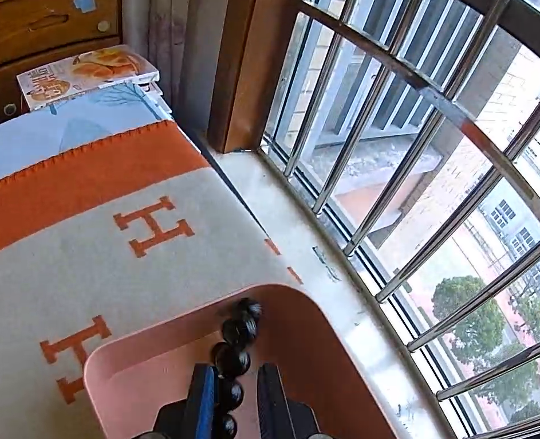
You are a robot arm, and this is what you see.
Q1. Compute the depth of the spot at pixel (501,432) in camera coordinates. Answer in cm.
A1. 44.0 centimetres

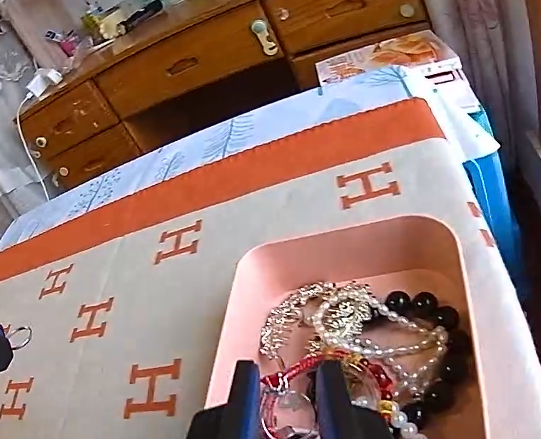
Q2. Compute the depth of the spot at pixel (340,256) in camera coordinates. Answer in cm.
A2. 26.1 centimetres

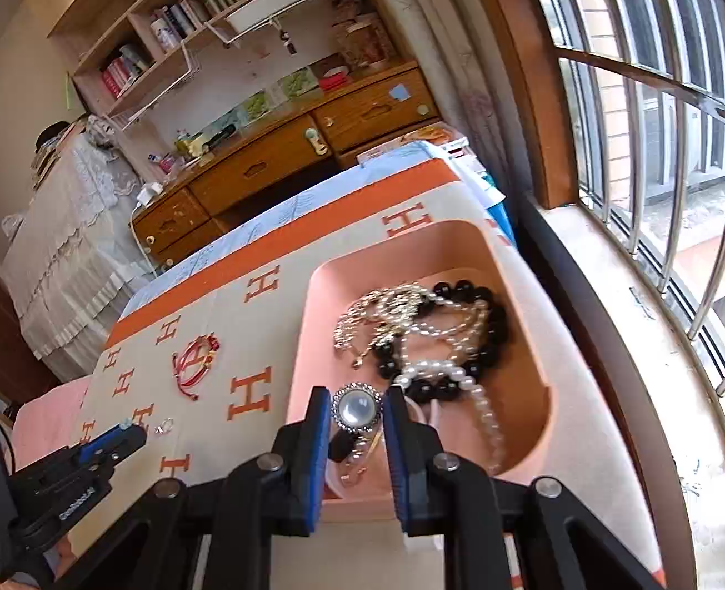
Q3. Compute the depth of the spot at pixel (588,189) in camera coordinates. Answer in cm.
A3. 70.1 centimetres

